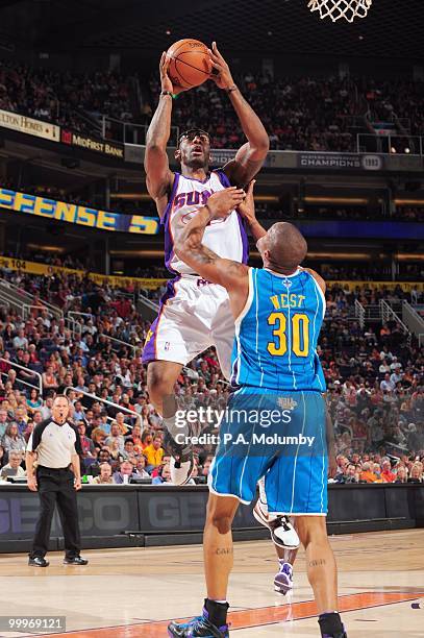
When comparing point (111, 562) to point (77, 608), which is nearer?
point (77, 608)

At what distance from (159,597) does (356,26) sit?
31877 millimetres

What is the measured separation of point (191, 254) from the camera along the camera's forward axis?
5.00 m

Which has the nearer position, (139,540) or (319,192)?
(139,540)

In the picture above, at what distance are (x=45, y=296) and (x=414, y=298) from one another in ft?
45.5

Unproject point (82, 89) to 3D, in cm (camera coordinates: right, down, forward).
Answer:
(-469, -835, 3425)

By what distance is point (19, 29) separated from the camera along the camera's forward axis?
116ft

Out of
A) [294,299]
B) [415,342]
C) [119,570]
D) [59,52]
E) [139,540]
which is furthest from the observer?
[59,52]

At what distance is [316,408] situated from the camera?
15.9 ft

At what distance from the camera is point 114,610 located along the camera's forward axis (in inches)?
244

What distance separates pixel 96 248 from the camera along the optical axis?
34.0 m

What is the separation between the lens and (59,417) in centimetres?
1079

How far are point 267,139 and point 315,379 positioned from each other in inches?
85.5

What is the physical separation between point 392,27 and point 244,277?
108 ft

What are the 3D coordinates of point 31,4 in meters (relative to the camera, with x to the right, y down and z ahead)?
(-6.52, -11.37, 34.12)

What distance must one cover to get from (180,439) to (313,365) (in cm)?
207

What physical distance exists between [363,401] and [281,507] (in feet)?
38.7

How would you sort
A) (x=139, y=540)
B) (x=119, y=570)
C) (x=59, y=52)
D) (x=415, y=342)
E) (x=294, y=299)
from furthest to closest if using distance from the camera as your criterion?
(x=59, y=52) → (x=415, y=342) → (x=139, y=540) → (x=119, y=570) → (x=294, y=299)

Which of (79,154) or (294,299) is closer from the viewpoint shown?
(294,299)

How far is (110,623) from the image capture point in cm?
557

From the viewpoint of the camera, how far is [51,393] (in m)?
16.7

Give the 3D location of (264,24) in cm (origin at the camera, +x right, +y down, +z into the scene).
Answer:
(194, -1098, 3519)

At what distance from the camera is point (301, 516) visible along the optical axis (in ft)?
15.5
